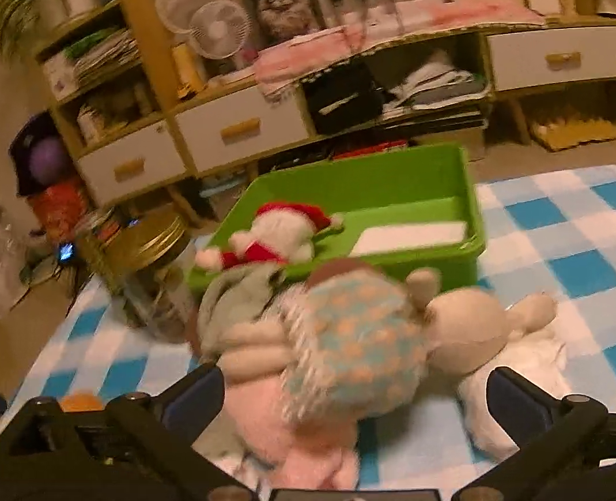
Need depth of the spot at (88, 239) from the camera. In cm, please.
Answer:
Approximately 39.3 cm.
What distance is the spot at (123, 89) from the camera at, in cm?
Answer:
About 126.2 cm from the camera.
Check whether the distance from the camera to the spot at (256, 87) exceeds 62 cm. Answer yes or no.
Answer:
yes
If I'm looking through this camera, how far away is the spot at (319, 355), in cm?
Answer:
Its depth is about 19.0 cm.
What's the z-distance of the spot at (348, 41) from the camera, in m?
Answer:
That's 1.073 m.
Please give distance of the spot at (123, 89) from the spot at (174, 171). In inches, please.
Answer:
Best guess: 14.0 in.
